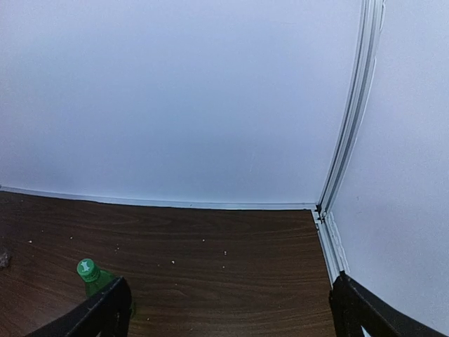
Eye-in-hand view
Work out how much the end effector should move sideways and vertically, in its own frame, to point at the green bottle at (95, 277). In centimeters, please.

19.0 cm to the left, 16.8 cm down

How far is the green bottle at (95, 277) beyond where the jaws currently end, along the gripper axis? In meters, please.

Roughly 0.128 m

